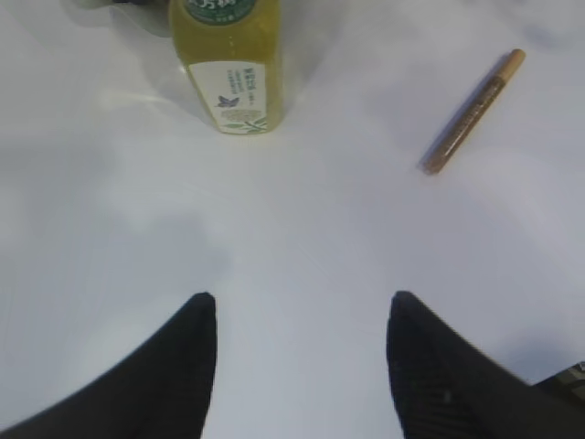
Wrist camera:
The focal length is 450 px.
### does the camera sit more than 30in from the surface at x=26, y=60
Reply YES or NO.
NO

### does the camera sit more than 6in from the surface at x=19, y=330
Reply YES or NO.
YES

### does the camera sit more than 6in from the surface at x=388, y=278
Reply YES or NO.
YES

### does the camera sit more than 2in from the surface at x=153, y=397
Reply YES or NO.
YES

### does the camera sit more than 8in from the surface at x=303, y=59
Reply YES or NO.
YES

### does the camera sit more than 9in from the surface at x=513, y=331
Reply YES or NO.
YES

